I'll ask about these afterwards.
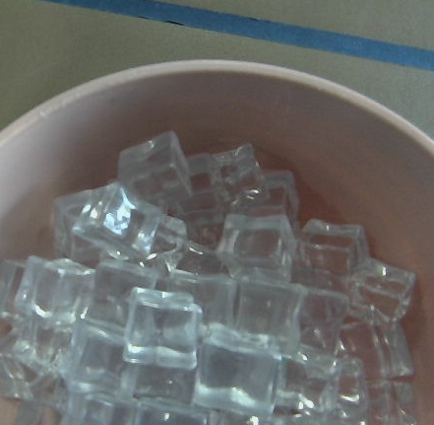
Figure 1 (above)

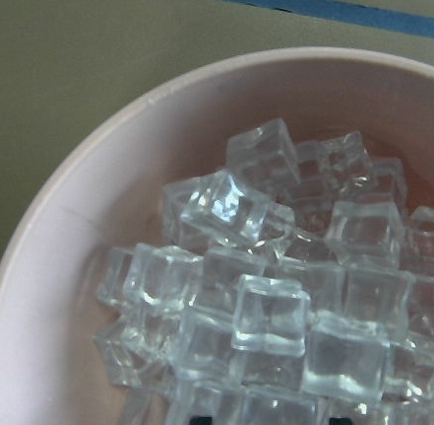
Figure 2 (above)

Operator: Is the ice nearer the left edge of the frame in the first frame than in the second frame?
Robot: yes
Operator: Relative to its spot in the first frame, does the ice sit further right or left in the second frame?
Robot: right
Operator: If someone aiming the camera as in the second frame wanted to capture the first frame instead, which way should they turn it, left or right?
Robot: right
